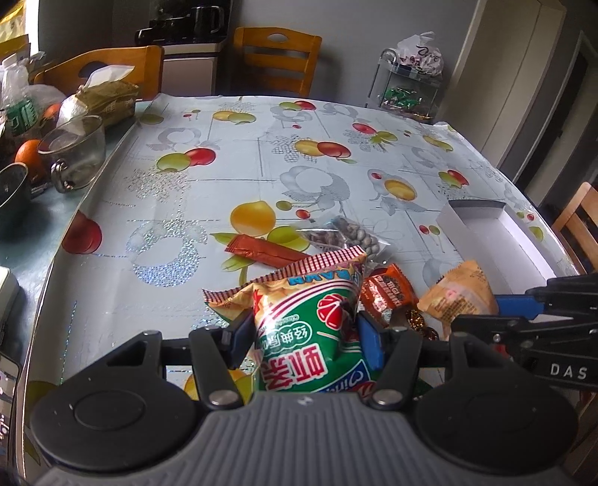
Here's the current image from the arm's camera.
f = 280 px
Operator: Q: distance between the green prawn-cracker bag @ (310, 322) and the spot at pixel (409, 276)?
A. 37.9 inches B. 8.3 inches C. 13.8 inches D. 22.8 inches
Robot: B.
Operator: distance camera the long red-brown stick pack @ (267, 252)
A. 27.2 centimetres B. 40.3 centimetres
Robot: A.
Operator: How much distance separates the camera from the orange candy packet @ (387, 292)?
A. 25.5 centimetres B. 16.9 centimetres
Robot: A.
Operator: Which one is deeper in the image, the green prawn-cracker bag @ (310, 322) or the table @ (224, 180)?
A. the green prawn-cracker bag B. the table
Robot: B.
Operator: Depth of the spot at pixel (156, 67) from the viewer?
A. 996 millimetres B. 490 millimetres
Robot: B.
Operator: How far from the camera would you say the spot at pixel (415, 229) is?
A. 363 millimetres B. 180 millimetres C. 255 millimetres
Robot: A.
